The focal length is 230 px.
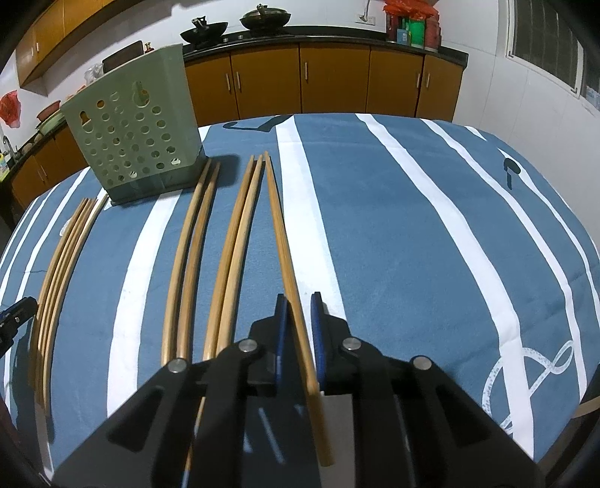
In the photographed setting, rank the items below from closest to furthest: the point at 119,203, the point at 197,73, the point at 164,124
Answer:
the point at 164,124 < the point at 119,203 < the point at 197,73

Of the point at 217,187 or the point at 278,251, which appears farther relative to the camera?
the point at 217,187

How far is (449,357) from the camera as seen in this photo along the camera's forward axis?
105mm

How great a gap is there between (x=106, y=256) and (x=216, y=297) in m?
0.14

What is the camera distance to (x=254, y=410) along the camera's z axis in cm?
9.6

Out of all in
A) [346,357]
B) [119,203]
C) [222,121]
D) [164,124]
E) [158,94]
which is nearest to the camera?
[346,357]

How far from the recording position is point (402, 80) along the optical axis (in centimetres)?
109.5

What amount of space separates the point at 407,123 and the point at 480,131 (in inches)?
8.92

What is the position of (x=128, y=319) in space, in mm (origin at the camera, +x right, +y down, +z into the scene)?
(-122, 53, 125)

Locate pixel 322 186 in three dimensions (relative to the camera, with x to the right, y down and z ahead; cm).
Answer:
(2.2, -5.3, 20.6)

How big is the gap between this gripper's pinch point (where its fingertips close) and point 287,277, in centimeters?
2.2

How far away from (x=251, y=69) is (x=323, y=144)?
46.28 inches

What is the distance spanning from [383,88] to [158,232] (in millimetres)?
1539

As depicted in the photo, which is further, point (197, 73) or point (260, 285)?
point (197, 73)

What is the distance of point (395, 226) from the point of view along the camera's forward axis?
17.2 centimetres

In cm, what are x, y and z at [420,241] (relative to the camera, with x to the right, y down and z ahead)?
(9.5, -0.3, 16.2)

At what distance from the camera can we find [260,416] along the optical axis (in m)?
0.09

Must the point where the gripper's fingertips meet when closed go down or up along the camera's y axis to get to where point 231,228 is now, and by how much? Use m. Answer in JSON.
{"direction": "up", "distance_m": 0.049}

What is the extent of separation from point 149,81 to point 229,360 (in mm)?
205

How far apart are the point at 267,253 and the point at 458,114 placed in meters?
1.92

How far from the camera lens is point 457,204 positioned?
0.19 m

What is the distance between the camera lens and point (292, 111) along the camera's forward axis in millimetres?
1255

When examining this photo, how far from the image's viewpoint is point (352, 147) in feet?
0.84

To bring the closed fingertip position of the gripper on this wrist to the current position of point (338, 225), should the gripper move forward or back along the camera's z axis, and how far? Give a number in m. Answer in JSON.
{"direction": "forward", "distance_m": 0.045}

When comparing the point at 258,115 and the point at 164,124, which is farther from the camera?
the point at 258,115

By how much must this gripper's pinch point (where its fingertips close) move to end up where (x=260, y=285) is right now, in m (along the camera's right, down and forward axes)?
(-0.026, -0.011, 0.014)

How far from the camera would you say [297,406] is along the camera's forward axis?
3.83 inches
